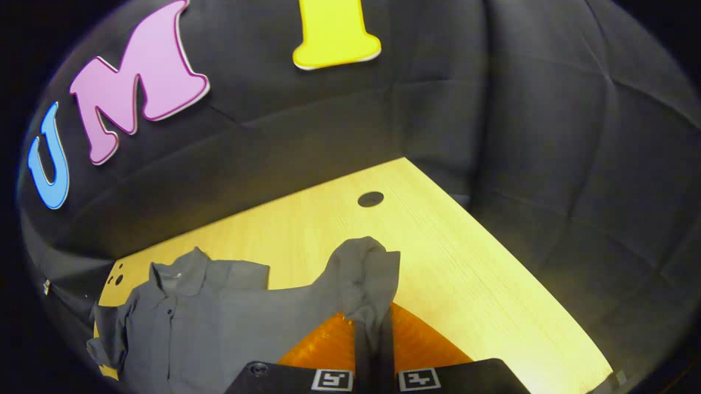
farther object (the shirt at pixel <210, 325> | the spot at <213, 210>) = The spot at <213, 210>.
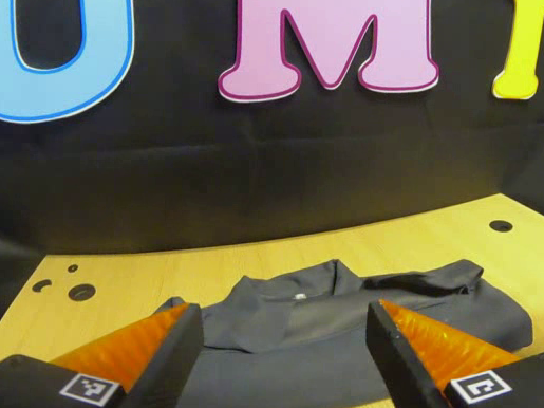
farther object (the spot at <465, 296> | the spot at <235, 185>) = The spot at <235, 185>.
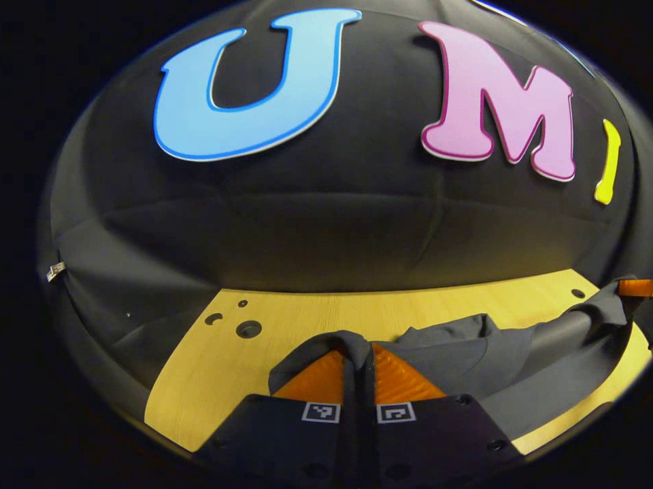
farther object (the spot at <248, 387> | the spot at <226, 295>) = The spot at <226, 295>.
